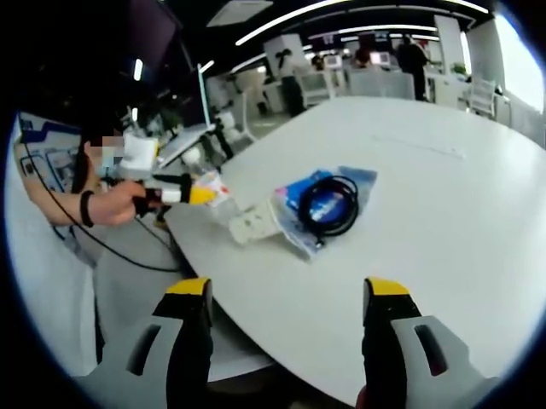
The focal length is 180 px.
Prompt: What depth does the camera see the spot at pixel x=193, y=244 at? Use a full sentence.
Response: The camera is separated from the spot at pixel x=193, y=244 by 356 millimeters.

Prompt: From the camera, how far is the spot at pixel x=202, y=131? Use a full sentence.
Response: In this image, the depth of the spot at pixel x=202, y=131 is roughly 546 millimeters.

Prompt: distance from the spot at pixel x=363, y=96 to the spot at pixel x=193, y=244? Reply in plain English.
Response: Straight-line distance, the spot at pixel x=363, y=96 to the spot at pixel x=193, y=244: 1154 millimeters.

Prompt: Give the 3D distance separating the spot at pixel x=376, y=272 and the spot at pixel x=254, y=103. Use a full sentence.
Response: In the real scene, the spot at pixel x=376, y=272 and the spot at pixel x=254, y=103 are separated by 4797 millimeters, point to point.

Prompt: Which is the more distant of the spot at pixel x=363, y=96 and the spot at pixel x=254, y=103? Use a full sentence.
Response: Between the spot at pixel x=363, y=96 and the spot at pixel x=254, y=103, the one lying at greater depth is the spot at pixel x=254, y=103.

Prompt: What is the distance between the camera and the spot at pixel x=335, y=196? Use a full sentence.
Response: From the look of it, the spot at pixel x=335, y=196 is 311 millimeters from the camera.

